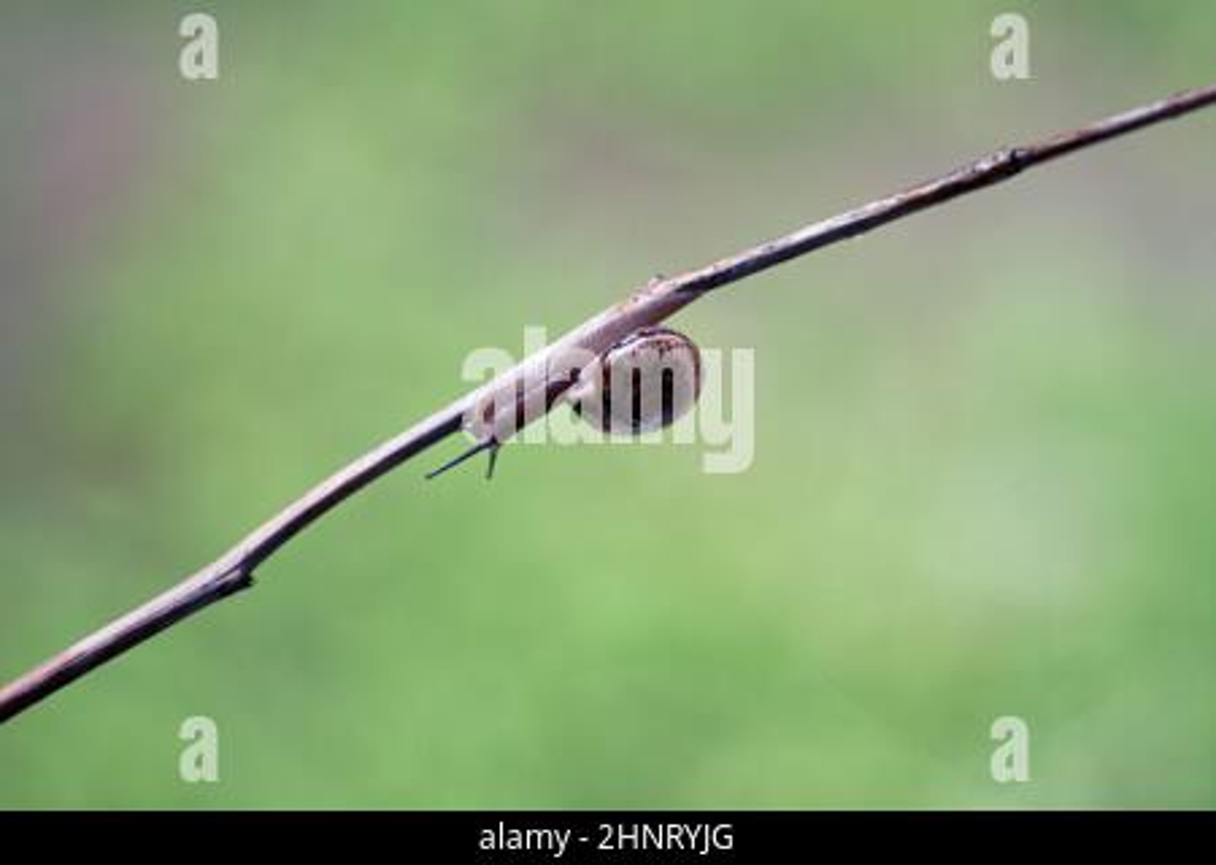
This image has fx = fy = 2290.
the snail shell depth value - 25.3 centimeters
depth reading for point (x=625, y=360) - 24.8 centimeters
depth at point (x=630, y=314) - 23.2 centimeters
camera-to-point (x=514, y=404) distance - 24.7 centimeters
